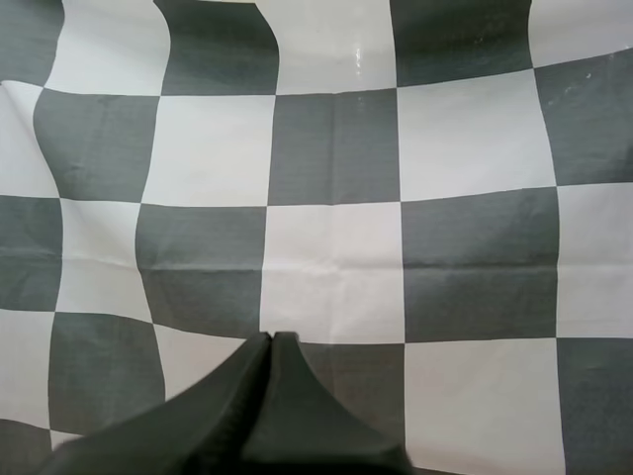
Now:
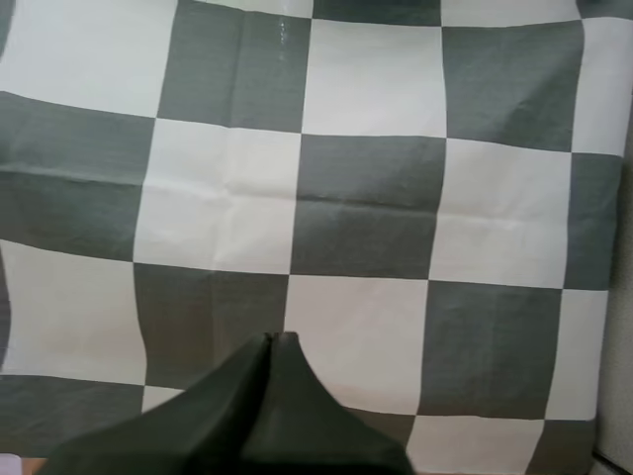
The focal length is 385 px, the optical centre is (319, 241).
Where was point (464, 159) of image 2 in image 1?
[581, 206]
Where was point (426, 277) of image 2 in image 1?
[554, 335]
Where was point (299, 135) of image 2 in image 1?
[398, 203]
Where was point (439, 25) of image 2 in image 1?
[531, 67]
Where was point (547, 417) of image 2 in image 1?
out of view
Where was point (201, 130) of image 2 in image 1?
[306, 212]
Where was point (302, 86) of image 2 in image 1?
[395, 156]
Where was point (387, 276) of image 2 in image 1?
[508, 337]
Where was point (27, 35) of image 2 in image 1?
[163, 155]
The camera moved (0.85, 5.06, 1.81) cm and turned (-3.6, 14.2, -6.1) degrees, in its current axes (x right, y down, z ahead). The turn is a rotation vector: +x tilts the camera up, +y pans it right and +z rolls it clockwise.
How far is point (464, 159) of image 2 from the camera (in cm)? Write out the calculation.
Same point in image 1: (581, 206)
Lens distortion: small
Corrected for the turn = (581, 206) rotated by (3.6, -14.2, 6.1) degrees = (464, 207)
Shift in y = 207 - 159 = 48 px
Pixels from centre = 207 - 241 = -34 px
Depth = (focal length * move down - pixels from centre * move ahead) / shift = (385 * 5.06 - (-34) * 1.81) / 48 = (1948.1 - (-61.54)) / 48 = 2009.64 / 48 = 41.9 cm
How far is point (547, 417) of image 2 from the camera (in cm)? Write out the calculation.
Same point in image 1: out of view, so can't triangulate
Estimated depth: about 45.5 cm
